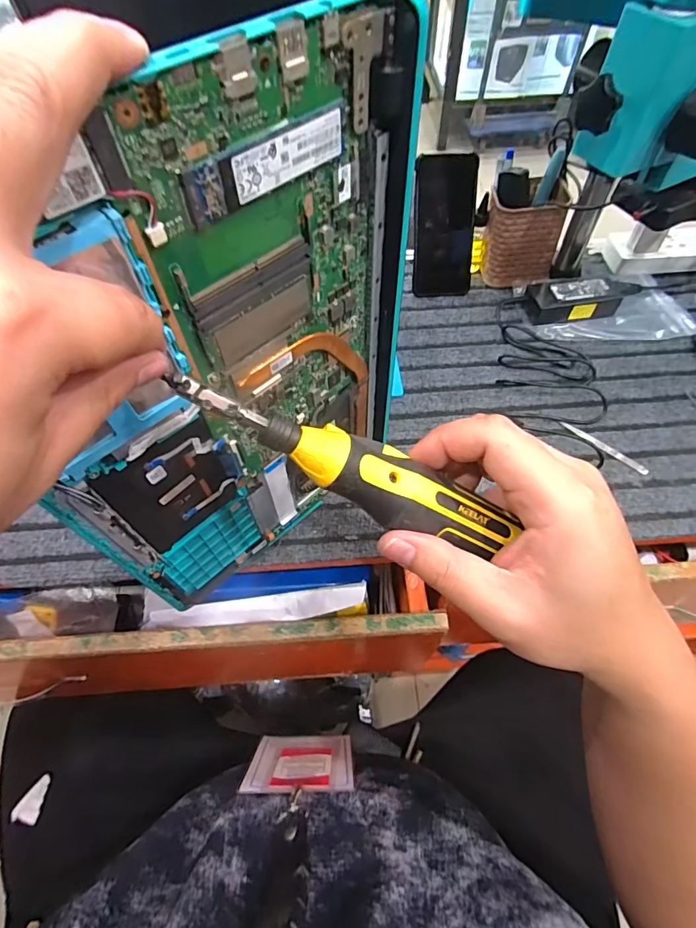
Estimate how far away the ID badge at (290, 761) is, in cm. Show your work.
Edges: (239, 785), (354, 782)
Actual size ≈ 10.7 cm
Size in the image = √((354 − 239)² + (785 − 782)²) = 115 px
Focal length ≈ 470 px
Depth = focal length × actual size ÷ size in the image = 470 × 10.7 ÷ 115 = 43.7 cm
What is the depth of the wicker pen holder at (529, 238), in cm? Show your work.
Edges: (494, 190), (494, 289)
Actual size ≈ 12.5 cm
Size in the image = 289 − 190 = 99 px
Depth = focal length × actual size ÷ size in the image = 470 × 12.5 ÷ 99 = 59.3 cm
